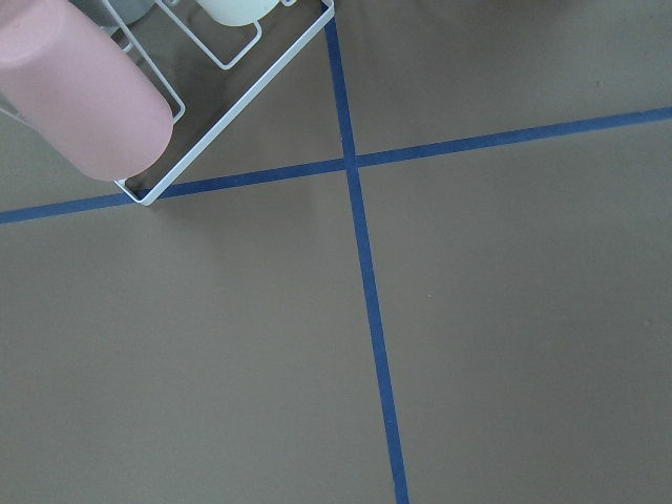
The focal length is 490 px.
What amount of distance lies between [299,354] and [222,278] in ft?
0.284

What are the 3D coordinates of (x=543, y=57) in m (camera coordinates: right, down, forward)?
(0.167, -0.160, 0.393)

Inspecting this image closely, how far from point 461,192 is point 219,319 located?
217mm

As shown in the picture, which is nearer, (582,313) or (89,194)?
(582,313)

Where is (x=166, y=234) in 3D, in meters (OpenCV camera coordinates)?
(-0.138, -0.016, 0.396)

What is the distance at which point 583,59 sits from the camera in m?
0.392

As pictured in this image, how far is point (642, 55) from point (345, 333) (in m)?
0.325

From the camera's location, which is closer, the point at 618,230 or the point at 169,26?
the point at 618,230

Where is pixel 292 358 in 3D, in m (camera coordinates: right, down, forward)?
(-0.035, 0.081, 0.384)

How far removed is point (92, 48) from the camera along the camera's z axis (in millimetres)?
270

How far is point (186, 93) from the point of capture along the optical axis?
0.402 meters

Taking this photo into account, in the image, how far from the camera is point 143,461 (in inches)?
15.08

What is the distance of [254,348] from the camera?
38.6 cm

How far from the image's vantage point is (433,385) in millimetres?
377

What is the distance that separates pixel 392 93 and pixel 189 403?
29.6 centimetres

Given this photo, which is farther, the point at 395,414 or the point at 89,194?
the point at 89,194

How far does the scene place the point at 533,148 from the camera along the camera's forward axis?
38.8cm

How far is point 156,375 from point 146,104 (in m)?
0.207

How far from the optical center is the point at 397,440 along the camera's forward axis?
0.376 m

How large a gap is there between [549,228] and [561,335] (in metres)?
0.083

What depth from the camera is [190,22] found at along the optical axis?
405 millimetres
